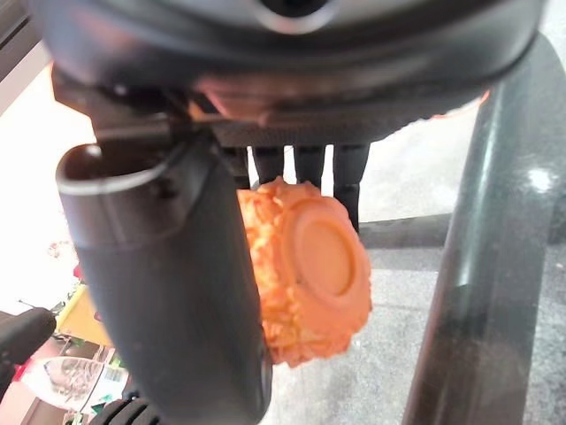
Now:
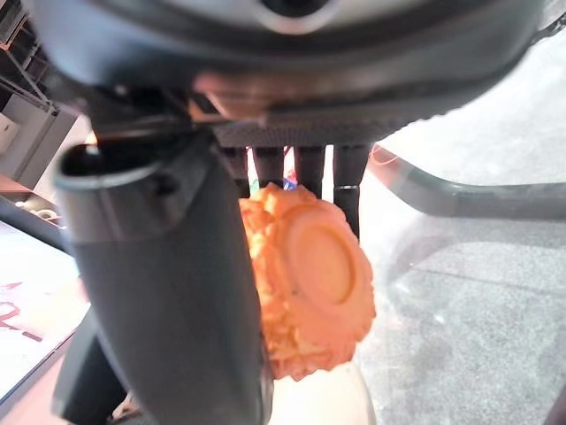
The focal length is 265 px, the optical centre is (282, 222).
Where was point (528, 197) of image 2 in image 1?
[397, 230]
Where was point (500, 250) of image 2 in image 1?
[383, 275]
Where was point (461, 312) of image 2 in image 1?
[360, 336]
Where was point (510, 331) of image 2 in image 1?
[398, 348]
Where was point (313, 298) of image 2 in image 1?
moved
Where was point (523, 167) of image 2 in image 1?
[392, 205]
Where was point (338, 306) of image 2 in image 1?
moved
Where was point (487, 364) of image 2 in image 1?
[384, 383]
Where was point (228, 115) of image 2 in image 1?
on the gripper
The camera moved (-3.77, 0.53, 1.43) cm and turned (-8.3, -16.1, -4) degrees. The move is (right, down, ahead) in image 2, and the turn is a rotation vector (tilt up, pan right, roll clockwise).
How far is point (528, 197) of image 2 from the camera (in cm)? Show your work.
In image 1: (397, 230)
Lens distortion: small
Corrected for the turn = (397, 230) rotated by (8.3, 16.1, 4) degrees = (502, 202)
Parallax in x = 502 - 528 = -26 px
Pixels from centre = 502 - 282 = 220 px
Depth = (focal length * move right - pixels from centre * move ahead) / parallax = (265 * (-3.77) - 220 * 1.43) / (-26) = (-999.05 - 314.6) / (-26) = -1313.65 / (-26) = 50.5 cm
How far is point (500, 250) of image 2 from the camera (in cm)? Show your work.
In image 1: (383, 275)
Lens distortion: small
Corrected for the turn = (383, 275) rotated by (8.3, 16.1, 4) degrees = (474, 252)
Parallax in x = 474 - 500 = -26 px
Pixels from centre = 474 - 282 = 192 px
Depth = (focal length * move right - pixels from centre * move ahead) / parallax = (265 * (-3.77) - 192 * 1.43) / (-26) = (-999.05 - 274.56) / (-26) = -1273.61 / (-26) = 49.0 cm
